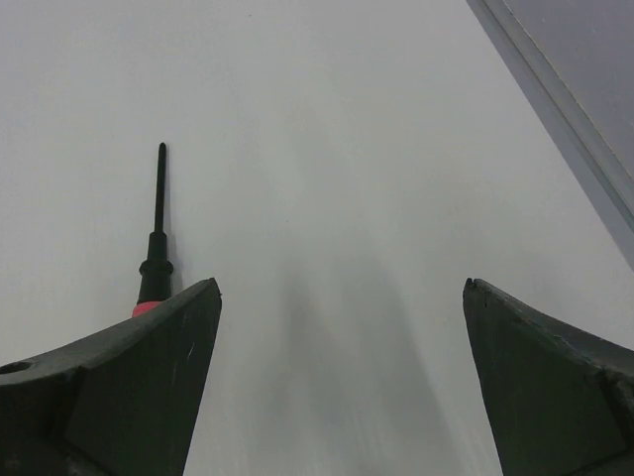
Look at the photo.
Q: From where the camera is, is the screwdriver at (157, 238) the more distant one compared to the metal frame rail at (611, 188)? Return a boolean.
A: false
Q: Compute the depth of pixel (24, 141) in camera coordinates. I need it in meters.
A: 0.267 m
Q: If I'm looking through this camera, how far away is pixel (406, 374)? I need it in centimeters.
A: 20.6 cm
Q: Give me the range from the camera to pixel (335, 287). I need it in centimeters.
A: 22.6 cm
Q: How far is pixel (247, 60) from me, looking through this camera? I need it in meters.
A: 0.300 m
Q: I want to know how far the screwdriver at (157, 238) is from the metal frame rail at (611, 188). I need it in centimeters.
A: 28.9 cm
